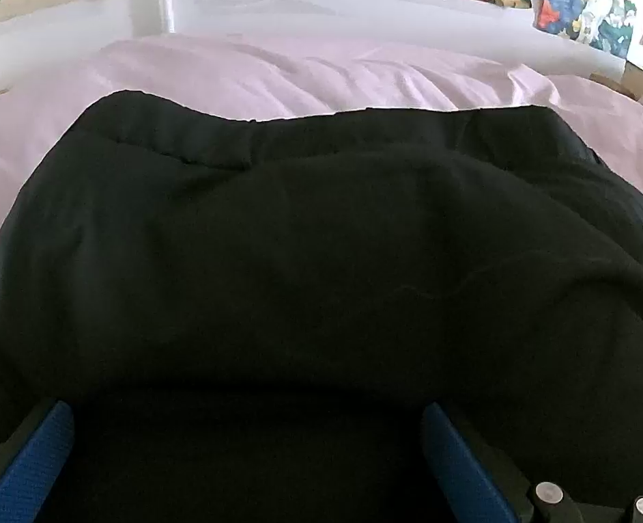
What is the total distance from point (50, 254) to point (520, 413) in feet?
0.55

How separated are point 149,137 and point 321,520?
0.546 feet

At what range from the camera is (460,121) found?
0.22 meters

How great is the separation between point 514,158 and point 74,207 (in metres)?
0.21

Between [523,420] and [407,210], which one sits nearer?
[523,420]

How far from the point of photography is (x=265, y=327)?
121 millimetres

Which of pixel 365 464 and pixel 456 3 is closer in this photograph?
pixel 365 464

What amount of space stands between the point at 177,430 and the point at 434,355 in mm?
81

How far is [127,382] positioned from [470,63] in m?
0.53

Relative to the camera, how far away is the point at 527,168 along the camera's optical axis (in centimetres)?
19.9

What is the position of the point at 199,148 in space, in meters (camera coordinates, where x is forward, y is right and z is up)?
(0.177, -0.053, 0.051)

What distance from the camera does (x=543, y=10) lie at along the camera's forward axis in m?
0.51

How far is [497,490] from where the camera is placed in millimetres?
75

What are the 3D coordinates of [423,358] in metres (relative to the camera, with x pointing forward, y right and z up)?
(0.126, 0.032, -0.029)

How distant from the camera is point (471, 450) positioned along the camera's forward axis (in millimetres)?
91

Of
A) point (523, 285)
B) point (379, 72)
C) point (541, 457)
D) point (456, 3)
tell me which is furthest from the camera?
point (456, 3)

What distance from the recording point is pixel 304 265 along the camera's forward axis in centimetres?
13.3

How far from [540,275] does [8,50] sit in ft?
1.97

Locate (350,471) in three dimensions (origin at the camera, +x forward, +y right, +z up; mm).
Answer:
(108, 10, -58)

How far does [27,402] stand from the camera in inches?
4.06

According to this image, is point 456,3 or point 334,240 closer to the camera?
point 334,240

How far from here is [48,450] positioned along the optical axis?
0.09 meters

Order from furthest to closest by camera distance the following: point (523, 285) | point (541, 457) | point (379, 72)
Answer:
1. point (379, 72)
2. point (523, 285)
3. point (541, 457)
